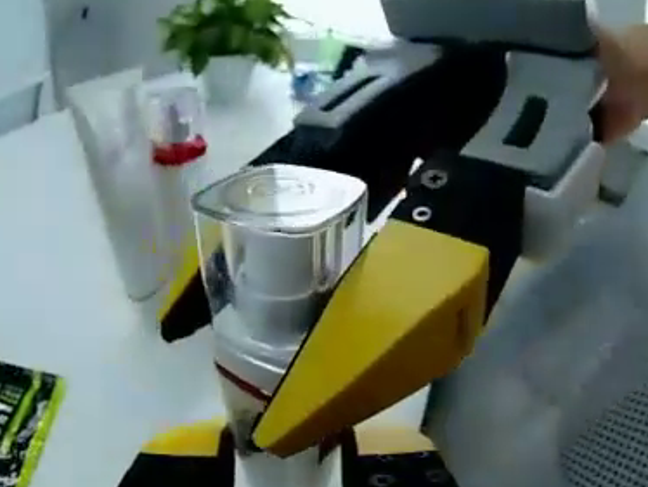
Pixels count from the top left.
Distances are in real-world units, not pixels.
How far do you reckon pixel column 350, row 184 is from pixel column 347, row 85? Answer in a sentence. Pixel column 350, row 184 and pixel column 347, row 85 sit about 5.8 cm from each other.
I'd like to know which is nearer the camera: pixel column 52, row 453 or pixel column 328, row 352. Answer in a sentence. Of pixel column 328, row 352 and pixel column 52, row 453, the one nearer the lens is pixel column 328, row 352.
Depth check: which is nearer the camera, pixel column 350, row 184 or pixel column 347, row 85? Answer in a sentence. The nearer to the camera, of pixel column 350, row 184 and pixel column 347, row 85, is pixel column 350, row 184.
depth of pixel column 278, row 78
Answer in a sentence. The image puts pixel column 278, row 78 at a depth of 127.2 cm.
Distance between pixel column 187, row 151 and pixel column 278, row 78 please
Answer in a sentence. The segment joining pixel column 187, row 151 and pixel column 278, row 78 has a length of 118.2 cm.
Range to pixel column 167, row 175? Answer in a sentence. Pixel column 167, row 175 sits 22.6 cm from the camera.
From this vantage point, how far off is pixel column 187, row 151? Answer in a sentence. Measured from the camera, pixel column 187, row 151 is 23.0 cm away.
